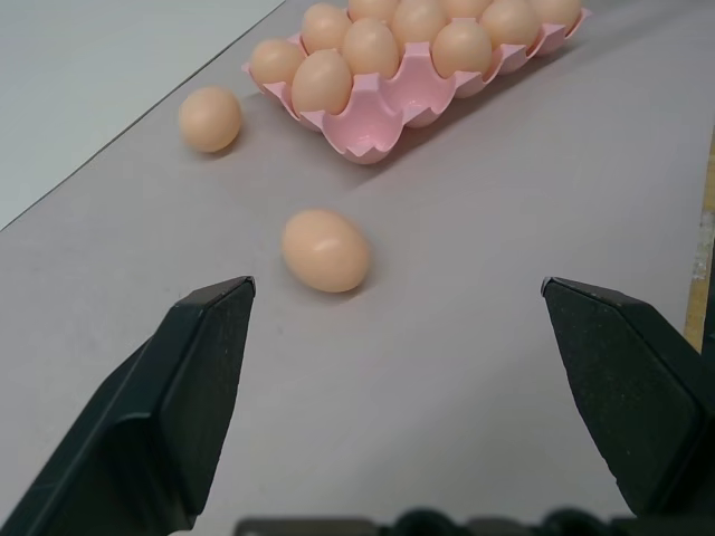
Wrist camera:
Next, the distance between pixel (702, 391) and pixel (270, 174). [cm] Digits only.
25.3
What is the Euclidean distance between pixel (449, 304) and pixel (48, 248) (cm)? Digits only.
23.5
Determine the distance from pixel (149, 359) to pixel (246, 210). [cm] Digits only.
20.5
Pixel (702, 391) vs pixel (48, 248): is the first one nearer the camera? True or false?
true
